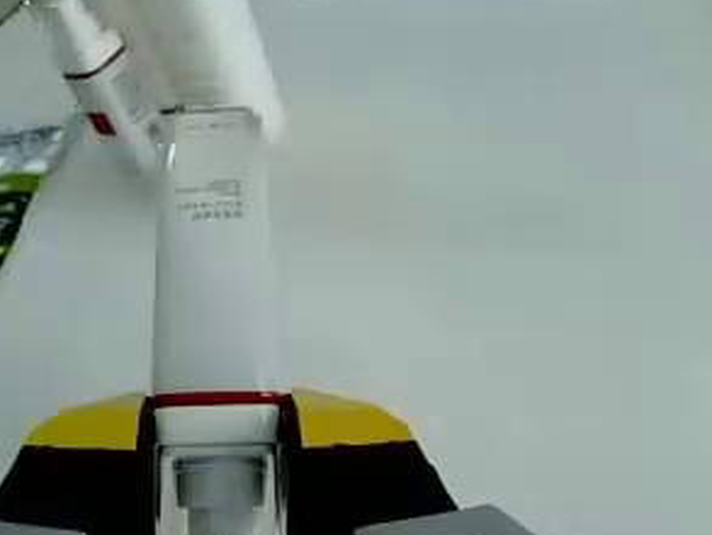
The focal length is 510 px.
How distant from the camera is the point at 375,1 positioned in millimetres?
359

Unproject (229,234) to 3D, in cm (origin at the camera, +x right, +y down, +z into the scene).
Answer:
(-2.9, -0.8, 11.7)

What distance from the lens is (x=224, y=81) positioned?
21.4 cm

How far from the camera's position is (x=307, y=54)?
1.068ft

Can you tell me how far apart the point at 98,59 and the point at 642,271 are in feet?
0.844

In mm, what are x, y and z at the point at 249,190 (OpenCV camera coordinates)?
(-26, -19, 124)

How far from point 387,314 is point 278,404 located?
0.353 feet

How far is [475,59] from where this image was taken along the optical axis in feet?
0.970

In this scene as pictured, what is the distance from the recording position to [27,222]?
0.266 meters

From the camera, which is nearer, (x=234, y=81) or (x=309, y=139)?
(x=234, y=81)

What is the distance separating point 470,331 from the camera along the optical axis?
0.196m

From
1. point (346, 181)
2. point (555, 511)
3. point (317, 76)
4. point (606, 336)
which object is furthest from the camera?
point (317, 76)

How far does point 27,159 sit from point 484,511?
1.176 ft

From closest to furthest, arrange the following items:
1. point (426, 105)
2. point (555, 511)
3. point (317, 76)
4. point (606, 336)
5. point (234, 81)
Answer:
point (555, 511) → point (606, 336) → point (234, 81) → point (426, 105) → point (317, 76)

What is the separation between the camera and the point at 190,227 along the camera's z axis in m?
0.115

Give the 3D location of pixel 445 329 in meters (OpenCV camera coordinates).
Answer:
(0.036, 0.025, 0.199)

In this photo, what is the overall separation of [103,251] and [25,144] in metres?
0.156

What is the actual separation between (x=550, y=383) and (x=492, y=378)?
0.023 meters

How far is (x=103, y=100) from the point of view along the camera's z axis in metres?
0.208

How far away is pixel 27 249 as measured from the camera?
0.252m

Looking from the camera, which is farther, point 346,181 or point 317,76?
point 317,76

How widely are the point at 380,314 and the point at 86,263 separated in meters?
0.154

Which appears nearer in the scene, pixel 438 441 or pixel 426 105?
pixel 438 441
